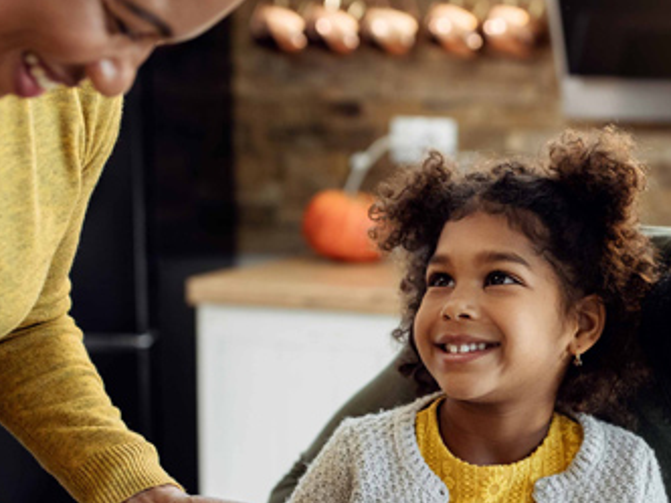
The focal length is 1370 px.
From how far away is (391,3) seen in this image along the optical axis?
10.5 ft

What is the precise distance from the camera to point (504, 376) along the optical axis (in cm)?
130

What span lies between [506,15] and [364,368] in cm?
86

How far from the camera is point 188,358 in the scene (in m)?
3.04

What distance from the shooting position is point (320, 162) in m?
3.32

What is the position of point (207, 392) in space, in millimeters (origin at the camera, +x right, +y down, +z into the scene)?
(-257, 287, 2818)

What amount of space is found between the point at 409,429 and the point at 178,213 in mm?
1743

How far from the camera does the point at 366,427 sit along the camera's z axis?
1.37 metres

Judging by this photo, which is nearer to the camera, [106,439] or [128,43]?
[128,43]

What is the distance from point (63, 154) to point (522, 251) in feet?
1.52

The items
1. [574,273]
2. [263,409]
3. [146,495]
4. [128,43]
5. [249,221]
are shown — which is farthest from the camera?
[249,221]

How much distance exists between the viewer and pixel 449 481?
1.34 meters

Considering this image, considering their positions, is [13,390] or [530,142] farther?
[530,142]

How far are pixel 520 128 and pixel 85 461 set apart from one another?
2096 mm

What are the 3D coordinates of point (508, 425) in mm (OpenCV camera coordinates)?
(174, 175, 1366)

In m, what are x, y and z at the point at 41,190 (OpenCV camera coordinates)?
(-0.23, -0.05, 1.11)

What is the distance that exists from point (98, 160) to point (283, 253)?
217cm

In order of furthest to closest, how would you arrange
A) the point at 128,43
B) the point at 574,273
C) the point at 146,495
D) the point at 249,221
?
the point at 249,221, the point at 574,273, the point at 146,495, the point at 128,43

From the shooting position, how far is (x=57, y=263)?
127 cm

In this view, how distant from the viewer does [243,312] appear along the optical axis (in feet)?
9.07

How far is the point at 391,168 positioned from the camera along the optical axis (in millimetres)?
3253

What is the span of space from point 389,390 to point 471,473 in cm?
24

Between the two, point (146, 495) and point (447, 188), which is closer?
point (146, 495)
